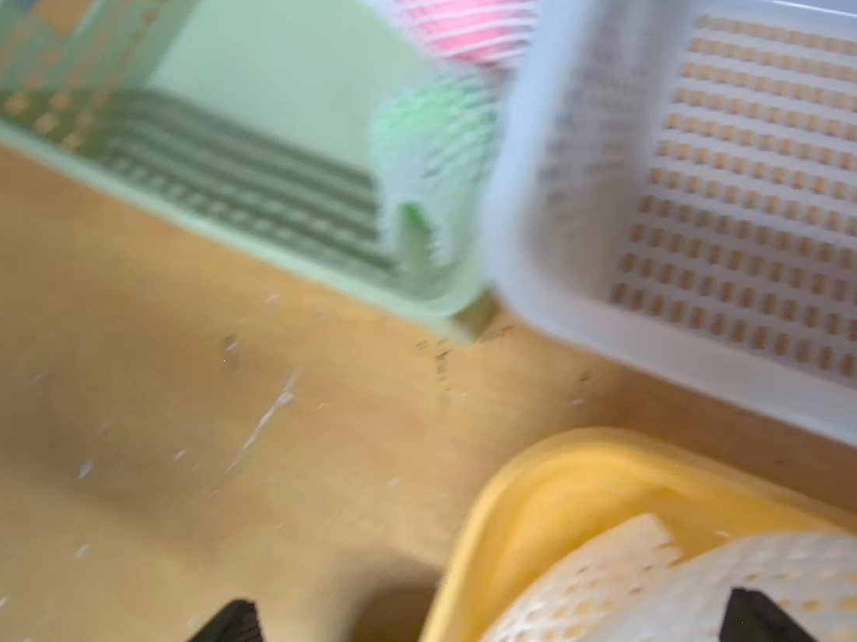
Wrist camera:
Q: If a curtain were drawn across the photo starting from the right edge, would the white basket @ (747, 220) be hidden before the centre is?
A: yes
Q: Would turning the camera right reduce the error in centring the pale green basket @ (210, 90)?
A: no
